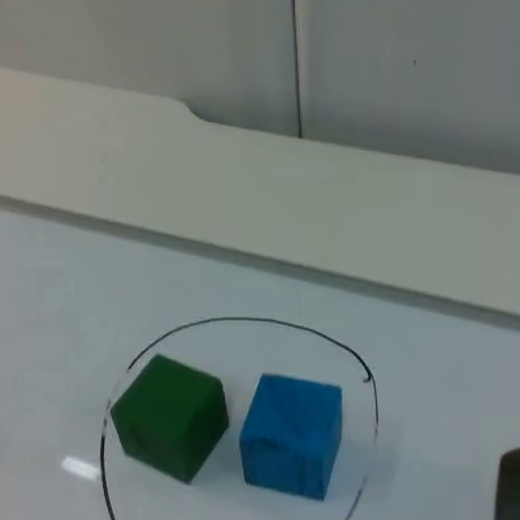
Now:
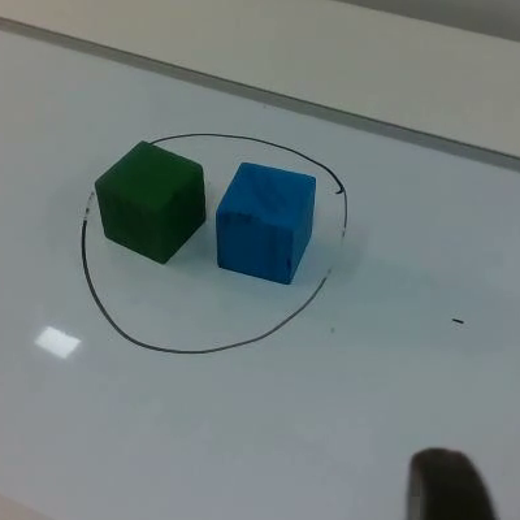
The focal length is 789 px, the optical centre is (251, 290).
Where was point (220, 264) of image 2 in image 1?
[248, 480]
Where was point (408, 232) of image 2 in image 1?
[445, 424]
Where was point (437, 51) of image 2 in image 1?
[455, 199]
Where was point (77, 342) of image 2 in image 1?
out of view
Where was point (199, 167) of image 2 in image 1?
[218, 381]
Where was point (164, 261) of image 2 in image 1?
[188, 481]
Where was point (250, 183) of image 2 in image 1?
[273, 399]
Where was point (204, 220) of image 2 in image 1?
[227, 427]
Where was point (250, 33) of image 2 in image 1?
[261, 193]
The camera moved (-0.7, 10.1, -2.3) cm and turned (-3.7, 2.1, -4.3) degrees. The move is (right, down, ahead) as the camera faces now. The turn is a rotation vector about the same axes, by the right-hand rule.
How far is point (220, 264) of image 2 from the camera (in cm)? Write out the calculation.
Match in image 1: (248, 480)
Lens distortion: small
With the camera's turn undone = (248, 480) rotated by (3.7, -2.1, 4.3) degrees = (207, 425)
Disparity in y = 425 - 264 = 161 px
Pixels from centre = 425 - 290 = 135 px
Depth = (focal length * move down - pixels from centre * move ahead) / disparity = (789 * 10.1 - 135 * (-2.3)) / 161 = (7968.9 - (-310.5)) / 161 = 8279.4 / 161 = 51.4 cm
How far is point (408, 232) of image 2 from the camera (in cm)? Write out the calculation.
Match in image 1: (445, 424)
Lens distortion: small
With the camera's turn undone = (445, 424) rotated by (3.7, -2.1, 4.3) degrees = (404, 384)
Disparity in y = 384 - 232 = 152 px
Pixels from centre = 384 - 290 = 94 px
Depth = (focal length * move down - pixels from centre * move ahead) / disparity = (789 * 10.1 - 94 * (-2.3)) / 152 = (7968.9 - (-216.2)) / 152 = 8185.1 / 152 = 53.8 cm
